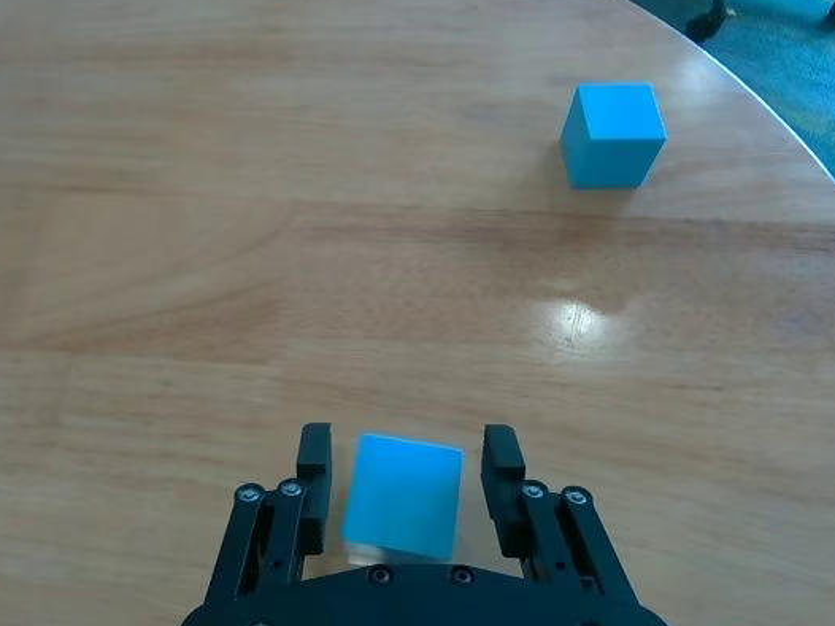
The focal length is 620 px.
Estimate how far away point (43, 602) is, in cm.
18.9
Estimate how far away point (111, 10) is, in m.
0.334
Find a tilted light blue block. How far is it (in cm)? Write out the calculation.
Position in the image: (404, 498)
Opposite edges: (348, 498), (459, 508)
Size in pixels = √((459 − 348)² + (508 − 498)²) = 111 px
True size ≈ 3.1 cm
Distance from the camera = focal length × true size ÷ size in pixels = 620 × 3.1 ÷ 111 = 17.3 cm
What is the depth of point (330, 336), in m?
0.232
